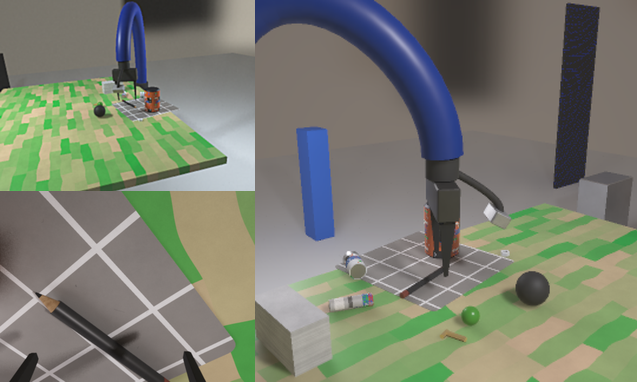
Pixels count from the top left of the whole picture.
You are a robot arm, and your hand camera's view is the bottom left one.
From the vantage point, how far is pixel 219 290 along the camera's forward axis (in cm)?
13.2

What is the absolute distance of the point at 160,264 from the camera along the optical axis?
12.4 centimetres

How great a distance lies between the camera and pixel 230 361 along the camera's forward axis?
6.53 inches

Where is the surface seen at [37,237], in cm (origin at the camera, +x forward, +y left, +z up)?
(11.8, 5.5, 3.0)

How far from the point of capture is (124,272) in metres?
0.128

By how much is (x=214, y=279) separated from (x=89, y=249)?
83mm

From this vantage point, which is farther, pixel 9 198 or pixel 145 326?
pixel 145 326

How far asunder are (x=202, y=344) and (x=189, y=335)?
15mm

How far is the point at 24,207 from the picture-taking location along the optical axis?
0.110 m

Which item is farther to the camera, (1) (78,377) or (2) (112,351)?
(1) (78,377)

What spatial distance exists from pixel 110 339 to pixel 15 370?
4.09 inches

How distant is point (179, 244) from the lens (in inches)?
4.64

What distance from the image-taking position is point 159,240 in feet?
0.384

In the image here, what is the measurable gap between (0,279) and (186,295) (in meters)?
0.128

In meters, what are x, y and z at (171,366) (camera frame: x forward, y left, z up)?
(0.171, -0.039, -0.070)

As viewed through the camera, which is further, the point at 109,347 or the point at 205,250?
the point at 109,347

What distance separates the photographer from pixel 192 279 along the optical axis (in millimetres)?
129
